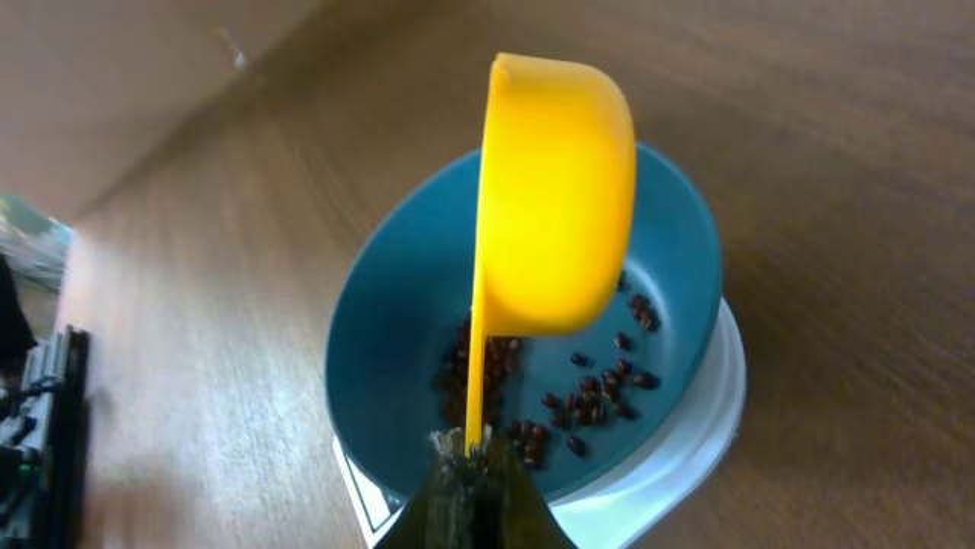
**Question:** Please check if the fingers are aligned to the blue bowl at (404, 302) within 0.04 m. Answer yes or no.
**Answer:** No

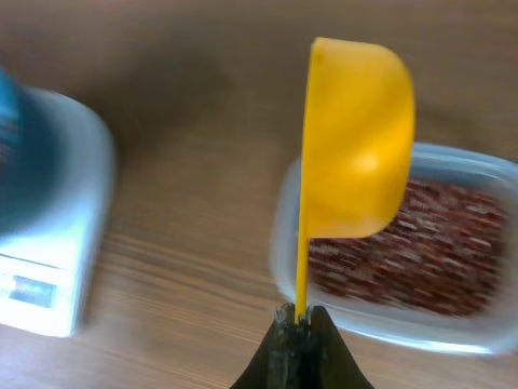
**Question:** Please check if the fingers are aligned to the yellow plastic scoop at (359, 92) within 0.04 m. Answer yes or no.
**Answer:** No

